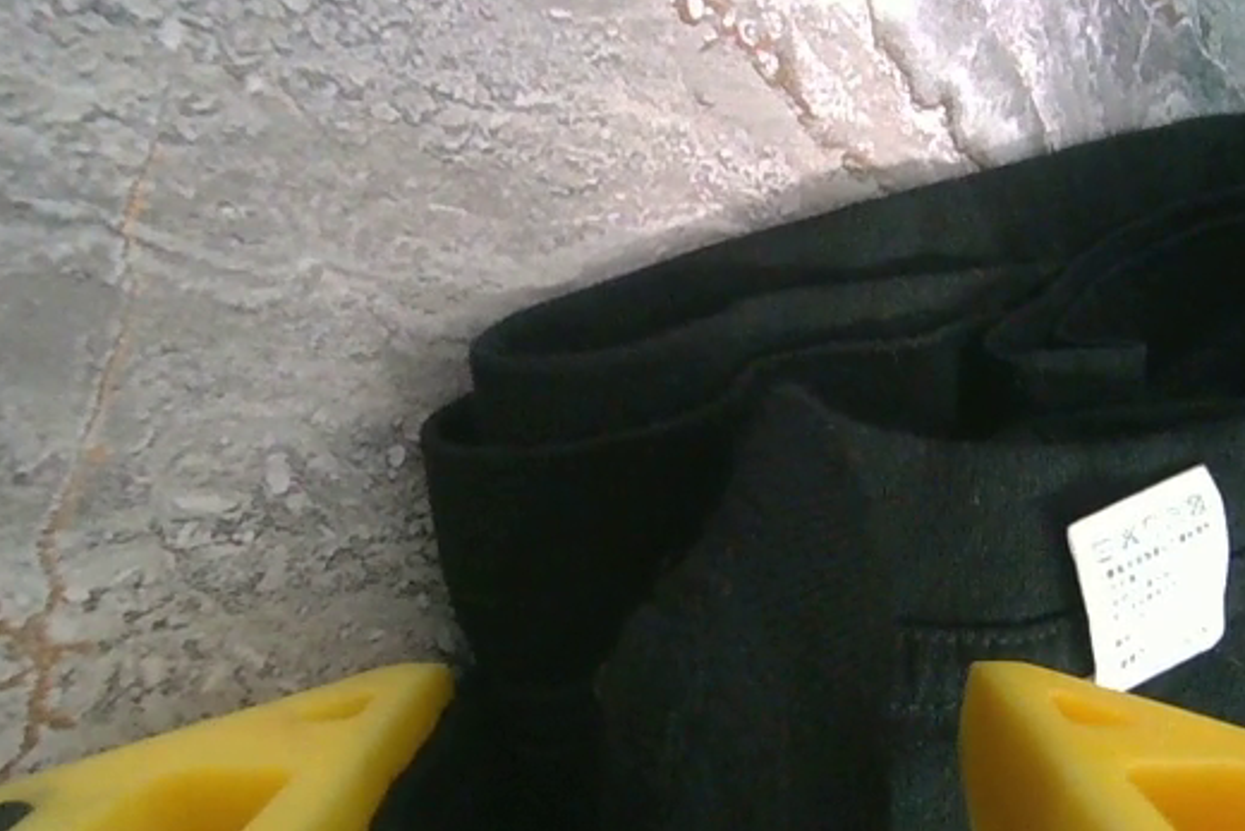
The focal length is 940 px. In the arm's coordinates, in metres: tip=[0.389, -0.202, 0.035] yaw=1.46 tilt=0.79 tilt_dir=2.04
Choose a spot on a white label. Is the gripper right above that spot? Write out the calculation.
White label: pixel (1150, 554)
Spot straight below the gripper: (709, 716)
Gap right in the picture: about 0.053 m
Gap up in the picture: about 0.011 m
Picture right, in the arm's axes = (cos(yaw), sin(yaw)) = (cos(1.46), sin(1.46)) = (0.111, 0.994)
Picture up, in the arm's axes = (-sin(yaw), cos(yaw)) = (-0.994, 0.111)
Move = gap right * picture right + gap up * picture up = 0.053 * (0.111, 0.994) + 0.011 * (-0.994, 0.111) = (-0.005, 0.054) m
Target = tip + move = (0.389, -0.202) + (-0.005, 0.054) = (0.384, -0.148) m
Length of the move = sqrt((-0.005)^2 + 0.054^2) = 0.054 m
Lined up (within 0.02 m)? 0.054 >= 0.02, so no
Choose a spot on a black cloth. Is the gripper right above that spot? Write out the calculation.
Black cloth: pixel (762, 482)
Spot straight below the gripper: (709, 716)
Gap right in the picture: about 0.002 m
Gap up in the picture: about 0.023 m
Picture right, in the arm's axes = (cos(yaw), sin(yaw)) = (cos(1.46), sin(1.46)) = (0.111, 0.994)
Picture up, in the arm's axes = (-sin(yaw), cos(yaw)) = (-0.994, 0.111)
Move = gap right * picture right + gap up * picture up = 0.002 * (0.111, 0.994) + 0.023 * (-0.994, 0.111) = (-0.023, 0.005) m
Target = tip + move = (0.389, -0.202) + (-0.023, 0.005) = (0.366, -0.197) m
Length of the move = sqrt((-0.023)^2 + 0.005^2) = 0.024 m
Lined up (within 0.02 m)? 0.024 >= 0.02, so no
